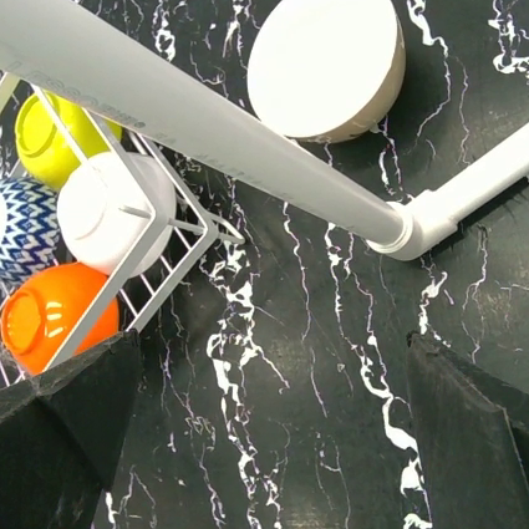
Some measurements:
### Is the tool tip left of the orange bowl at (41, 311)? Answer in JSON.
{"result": false}

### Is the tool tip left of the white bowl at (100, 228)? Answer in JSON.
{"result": false}

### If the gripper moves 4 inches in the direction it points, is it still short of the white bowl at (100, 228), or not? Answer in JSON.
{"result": true}

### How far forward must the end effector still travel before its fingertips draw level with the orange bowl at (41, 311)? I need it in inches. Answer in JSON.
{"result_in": 7.3}

